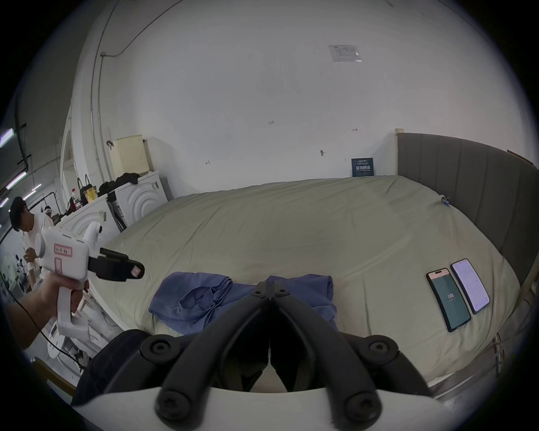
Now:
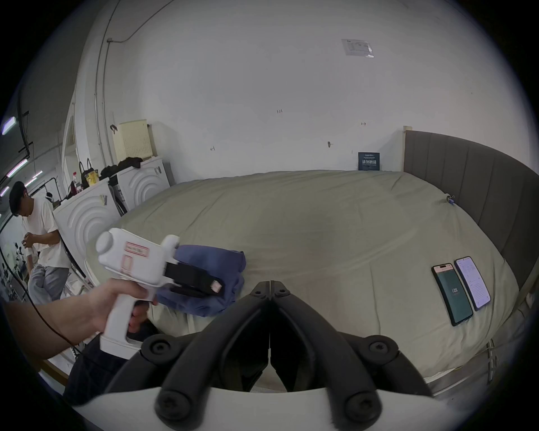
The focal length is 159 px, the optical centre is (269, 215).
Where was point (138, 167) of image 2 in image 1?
[135, 182]
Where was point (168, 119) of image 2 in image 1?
[163, 134]
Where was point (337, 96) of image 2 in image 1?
[328, 104]
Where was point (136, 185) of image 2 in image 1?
[134, 201]
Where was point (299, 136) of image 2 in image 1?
[292, 146]
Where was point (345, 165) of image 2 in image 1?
[340, 173]
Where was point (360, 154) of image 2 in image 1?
[353, 160]
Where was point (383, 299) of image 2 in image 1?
[377, 308]
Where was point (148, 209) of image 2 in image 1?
[147, 225]
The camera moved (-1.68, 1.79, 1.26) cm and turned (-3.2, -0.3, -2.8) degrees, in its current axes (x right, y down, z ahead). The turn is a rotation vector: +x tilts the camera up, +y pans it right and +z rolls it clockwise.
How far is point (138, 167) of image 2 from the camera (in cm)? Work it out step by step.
Same point in image 1: (135, 182)
Lens distortion: too large to triangulate
Depth ≈ 107.8 cm
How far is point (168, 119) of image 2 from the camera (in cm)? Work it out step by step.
Same point in image 1: (163, 134)
Lens distortion: too large to triangulate
Depth ≈ 124.9 cm
